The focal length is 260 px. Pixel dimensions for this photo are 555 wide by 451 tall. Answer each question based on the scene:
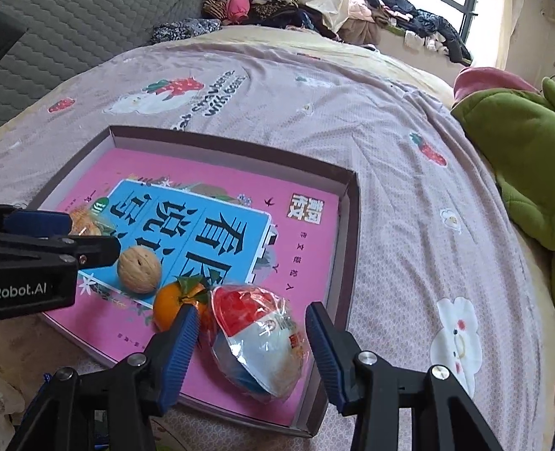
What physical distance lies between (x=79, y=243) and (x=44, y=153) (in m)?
0.32

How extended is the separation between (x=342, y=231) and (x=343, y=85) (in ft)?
1.32

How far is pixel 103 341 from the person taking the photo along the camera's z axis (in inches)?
5.41

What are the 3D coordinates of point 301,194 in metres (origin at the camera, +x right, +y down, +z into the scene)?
(0.024, -0.030, 0.250)

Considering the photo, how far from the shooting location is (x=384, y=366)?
0.232ft

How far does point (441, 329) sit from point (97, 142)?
412 mm

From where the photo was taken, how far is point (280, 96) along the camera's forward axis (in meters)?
0.40

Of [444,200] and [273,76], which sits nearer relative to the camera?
[444,200]

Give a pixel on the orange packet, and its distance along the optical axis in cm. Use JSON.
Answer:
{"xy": [82, 222], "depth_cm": 16.9}

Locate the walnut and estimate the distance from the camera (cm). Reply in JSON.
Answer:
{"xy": [139, 267], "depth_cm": 15.4}

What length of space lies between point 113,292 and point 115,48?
3.441 feet

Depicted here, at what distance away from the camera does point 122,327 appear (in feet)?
0.48

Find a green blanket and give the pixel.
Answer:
[528,168]

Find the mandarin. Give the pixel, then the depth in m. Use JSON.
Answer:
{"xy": [170, 304], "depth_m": 0.138}

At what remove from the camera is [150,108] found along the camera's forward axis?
34.1cm

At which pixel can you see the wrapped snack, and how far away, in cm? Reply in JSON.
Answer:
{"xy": [260, 339], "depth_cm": 11.4}

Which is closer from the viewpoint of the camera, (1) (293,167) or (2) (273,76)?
(1) (293,167)

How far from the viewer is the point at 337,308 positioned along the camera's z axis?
167 millimetres

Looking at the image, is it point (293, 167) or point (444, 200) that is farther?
point (444, 200)

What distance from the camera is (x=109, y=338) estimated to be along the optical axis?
0.14 metres

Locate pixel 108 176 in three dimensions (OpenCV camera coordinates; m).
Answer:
(-0.187, -0.059, 0.241)

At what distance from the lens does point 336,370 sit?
74 mm
